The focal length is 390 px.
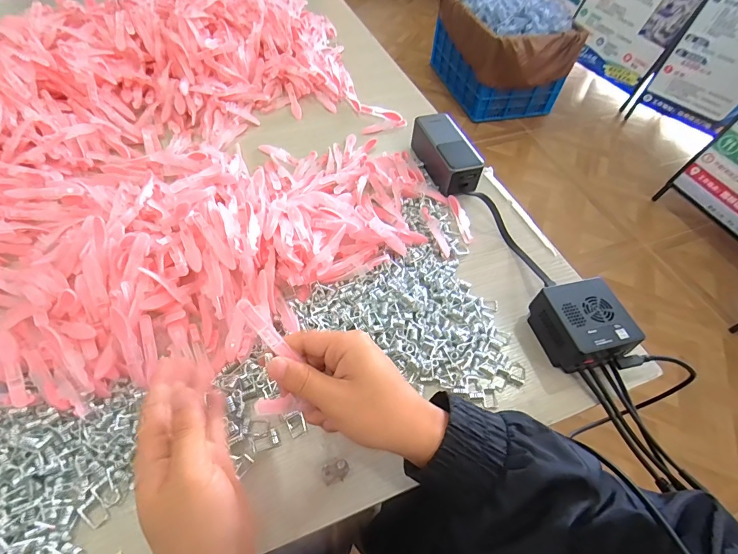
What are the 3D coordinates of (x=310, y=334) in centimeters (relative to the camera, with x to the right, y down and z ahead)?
(-4.4, 4.3, 29.1)

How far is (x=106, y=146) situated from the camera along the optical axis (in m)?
0.549

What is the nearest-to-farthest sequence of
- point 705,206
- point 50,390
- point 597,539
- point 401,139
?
point 597,539 < point 50,390 < point 401,139 < point 705,206

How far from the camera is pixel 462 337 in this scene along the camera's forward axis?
401 millimetres

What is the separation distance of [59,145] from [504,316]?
609 millimetres

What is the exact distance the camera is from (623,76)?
188.1 centimetres

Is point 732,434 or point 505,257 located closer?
point 505,257

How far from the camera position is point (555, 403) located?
1.241 feet

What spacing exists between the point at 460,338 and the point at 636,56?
6.846 ft

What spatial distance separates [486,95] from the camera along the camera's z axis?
5.861 feet

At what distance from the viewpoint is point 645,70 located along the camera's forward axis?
1.772 m

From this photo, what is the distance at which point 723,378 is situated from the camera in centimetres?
120.6

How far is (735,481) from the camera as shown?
1067 mm

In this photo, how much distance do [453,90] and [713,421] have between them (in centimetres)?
171.0

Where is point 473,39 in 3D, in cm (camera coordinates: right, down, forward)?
(45.5, -103.0, 168.8)

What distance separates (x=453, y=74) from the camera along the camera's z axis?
1920 millimetres

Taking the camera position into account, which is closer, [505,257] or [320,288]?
[320,288]

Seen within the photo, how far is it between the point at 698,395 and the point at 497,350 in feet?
3.991

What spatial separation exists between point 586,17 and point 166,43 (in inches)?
86.58

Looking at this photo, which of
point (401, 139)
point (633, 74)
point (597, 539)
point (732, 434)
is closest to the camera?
point (597, 539)

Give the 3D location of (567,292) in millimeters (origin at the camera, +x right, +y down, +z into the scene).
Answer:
(205, 16, 400)

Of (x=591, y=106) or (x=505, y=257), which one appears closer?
(x=505, y=257)

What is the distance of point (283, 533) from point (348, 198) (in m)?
0.370
